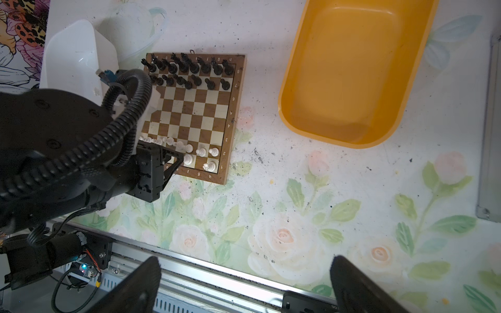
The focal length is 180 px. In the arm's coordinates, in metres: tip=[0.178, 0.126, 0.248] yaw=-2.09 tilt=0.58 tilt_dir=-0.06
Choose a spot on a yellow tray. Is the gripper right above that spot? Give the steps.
Yellow tray: pixel (298, 81)
Where the gripper would land: (279, 199)
Offset right in the image ~ 0.036 m
Offset up in the image ~ 0.201 m
Image right, in the arm's axes = (cos(yaw), sin(yaw)) = (cos(-2.09), sin(-2.09)) = (-0.496, -0.868)
Image up, in the arm's axes = (-sin(yaw), cos(yaw)) = (0.868, -0.496)
Move = offset right * image right + offset up * image up = 0.036 * (-0.496, -0.868) + 0.201 * (0.868, -0.496) = (0.157, -0.131) m
New position = tip + move = (0.178, 0.126) + (0.157, -0.131) = (0.335, -0.005) m
Distance to move = sqrt(0.157**2 + (-0.131)**2) = 0.204 m
Lined up (within 0.02 m)? 0.204 >= 0.02, so no
